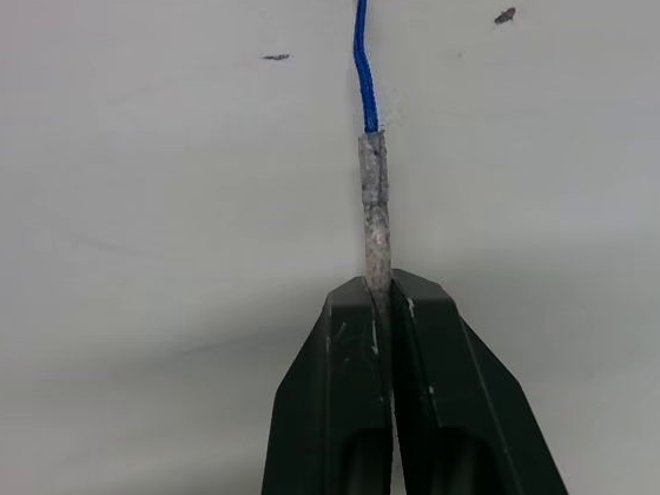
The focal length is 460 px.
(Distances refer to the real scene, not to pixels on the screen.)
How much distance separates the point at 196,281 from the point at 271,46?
0.056m

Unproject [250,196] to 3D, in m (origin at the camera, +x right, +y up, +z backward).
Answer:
(-0.017, 0.011, -0.102)

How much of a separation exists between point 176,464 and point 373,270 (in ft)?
0.172

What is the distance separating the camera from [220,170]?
0.337 feet

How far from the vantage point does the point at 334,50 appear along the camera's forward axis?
0.108 metres

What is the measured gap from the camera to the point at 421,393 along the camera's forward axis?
0.064 metres

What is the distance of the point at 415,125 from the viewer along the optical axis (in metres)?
0.106

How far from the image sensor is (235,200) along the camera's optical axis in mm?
102

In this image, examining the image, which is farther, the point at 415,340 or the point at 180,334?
the point at 180,334

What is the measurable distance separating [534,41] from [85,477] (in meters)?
0.141

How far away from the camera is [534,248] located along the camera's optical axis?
10.6 cm

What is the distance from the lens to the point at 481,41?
0.114 m

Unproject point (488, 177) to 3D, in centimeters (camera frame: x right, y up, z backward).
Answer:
(3.7, 1.6, -10.7)

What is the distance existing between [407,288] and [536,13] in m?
0.084

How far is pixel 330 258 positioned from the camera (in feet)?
0.328

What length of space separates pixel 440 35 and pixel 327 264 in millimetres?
63

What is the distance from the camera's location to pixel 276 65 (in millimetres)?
107

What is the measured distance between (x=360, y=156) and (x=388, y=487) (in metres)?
0.066

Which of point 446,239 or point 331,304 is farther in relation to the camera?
point 446,239

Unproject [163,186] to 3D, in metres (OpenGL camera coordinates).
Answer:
(-0.037, 0.013, -0.102)

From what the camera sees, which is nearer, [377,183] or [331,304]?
[331,304]
